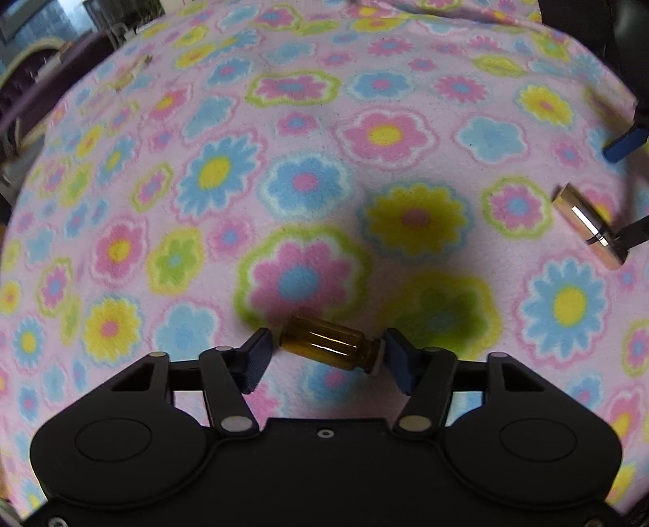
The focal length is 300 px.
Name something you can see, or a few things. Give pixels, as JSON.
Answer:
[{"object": "small amber glass vial", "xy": [326, 343]}]

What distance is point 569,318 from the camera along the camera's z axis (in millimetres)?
146

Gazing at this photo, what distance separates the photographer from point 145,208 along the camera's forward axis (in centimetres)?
22.0

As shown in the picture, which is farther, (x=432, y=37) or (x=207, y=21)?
(x=207, y=21)

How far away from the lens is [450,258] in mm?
170

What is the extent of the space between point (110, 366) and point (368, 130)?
26.3 centimetres

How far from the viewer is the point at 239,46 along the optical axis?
0.853 ft

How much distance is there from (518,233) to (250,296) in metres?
0.175

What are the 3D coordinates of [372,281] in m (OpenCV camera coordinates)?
(0.026, 0.010, 0.171)

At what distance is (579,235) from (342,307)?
17.9 cm

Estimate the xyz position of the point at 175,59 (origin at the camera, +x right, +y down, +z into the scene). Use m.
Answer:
(-0.211, -0.284, 0.308)

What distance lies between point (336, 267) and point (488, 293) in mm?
93

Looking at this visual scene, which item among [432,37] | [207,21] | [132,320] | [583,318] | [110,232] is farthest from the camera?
[207,21]

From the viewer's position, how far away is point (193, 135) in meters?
0.227

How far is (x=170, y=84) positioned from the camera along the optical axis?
27.7 cm

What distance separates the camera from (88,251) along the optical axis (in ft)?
0.719

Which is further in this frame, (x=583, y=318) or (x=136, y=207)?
(x=136, y=207)

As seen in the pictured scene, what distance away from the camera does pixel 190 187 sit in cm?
21.1
